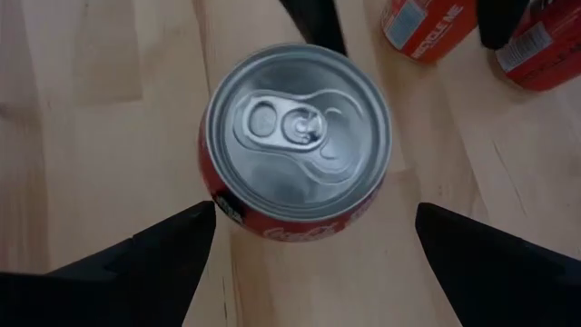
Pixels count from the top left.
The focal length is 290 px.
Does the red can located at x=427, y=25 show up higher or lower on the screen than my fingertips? Higher.
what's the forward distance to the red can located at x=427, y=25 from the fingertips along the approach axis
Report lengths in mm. 121
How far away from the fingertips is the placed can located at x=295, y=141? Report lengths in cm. 3.9
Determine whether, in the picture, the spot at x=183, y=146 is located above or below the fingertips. Above.
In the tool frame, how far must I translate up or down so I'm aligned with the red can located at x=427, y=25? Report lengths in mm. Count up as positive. 77
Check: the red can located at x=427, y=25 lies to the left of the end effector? No.
